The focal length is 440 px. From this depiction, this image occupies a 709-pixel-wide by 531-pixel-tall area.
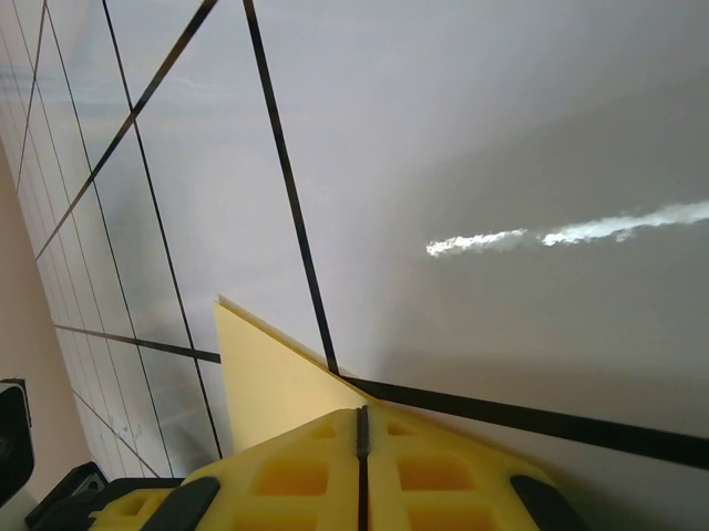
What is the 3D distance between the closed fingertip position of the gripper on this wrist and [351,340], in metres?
0.020

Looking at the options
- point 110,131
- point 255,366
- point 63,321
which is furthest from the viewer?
point 63,321

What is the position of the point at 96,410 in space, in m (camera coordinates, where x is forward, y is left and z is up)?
(0.489, 0.290, -0.159)

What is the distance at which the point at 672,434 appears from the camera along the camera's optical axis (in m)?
0.053

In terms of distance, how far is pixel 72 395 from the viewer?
2.216ft

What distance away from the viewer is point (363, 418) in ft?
0.270

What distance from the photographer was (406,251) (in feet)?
0.260

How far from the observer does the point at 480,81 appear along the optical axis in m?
0.061

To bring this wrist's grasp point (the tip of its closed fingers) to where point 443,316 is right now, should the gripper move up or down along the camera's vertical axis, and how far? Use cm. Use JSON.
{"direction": "up", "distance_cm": 2.6}

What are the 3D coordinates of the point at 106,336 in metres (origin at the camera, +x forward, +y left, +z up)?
(0.331, 0.189, -0.051)

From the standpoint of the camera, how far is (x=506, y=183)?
0.062m

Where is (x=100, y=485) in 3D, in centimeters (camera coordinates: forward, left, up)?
(21.1, 12.4, -10.5)

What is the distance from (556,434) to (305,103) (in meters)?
0.077

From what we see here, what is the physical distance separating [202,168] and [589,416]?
12.3cm

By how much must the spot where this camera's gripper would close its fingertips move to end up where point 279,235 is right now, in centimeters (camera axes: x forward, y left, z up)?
(1.8, 2.1, 4.3)

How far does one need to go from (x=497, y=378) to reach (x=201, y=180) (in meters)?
0.109

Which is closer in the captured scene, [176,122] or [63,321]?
[176,122]

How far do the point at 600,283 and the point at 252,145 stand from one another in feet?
0.284

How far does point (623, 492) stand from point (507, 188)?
0.146 feet

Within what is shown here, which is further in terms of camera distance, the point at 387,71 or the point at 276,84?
the point at 276,84

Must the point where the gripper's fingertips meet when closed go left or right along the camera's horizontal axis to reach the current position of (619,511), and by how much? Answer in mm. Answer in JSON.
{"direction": "right", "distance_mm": 35}

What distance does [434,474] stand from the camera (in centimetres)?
7.1

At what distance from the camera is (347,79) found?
0.265ft

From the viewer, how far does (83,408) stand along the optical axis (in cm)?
59.4

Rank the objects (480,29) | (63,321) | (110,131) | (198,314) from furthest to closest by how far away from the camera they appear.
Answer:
1. (63,321)
2. (110,131)
3. (198,314)
4. (480,29)

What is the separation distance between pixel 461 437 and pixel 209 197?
103 mm
